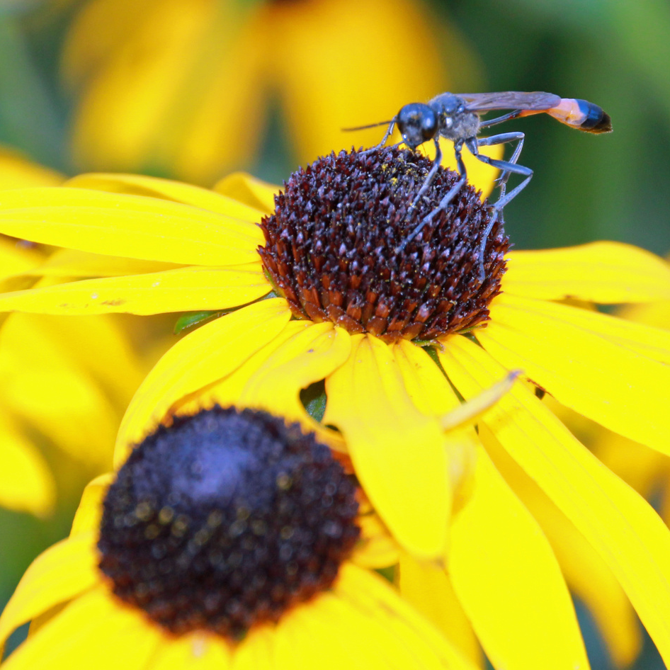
<question>What would a ruler say the thread-waisted wasp is, lengthwise?</question>
<answer>0.7 inches</answer>
<question>Identify the one closer to the camera: the thread-waisted wasp or the flower disc florets located at (x=226, y=522).</question>
<answer>The flower disc florets</answer>
<question>I'd like to know the width of the flower disc florets located at (x=226, y=522).</question>
<answer>0.6 inches</answer>
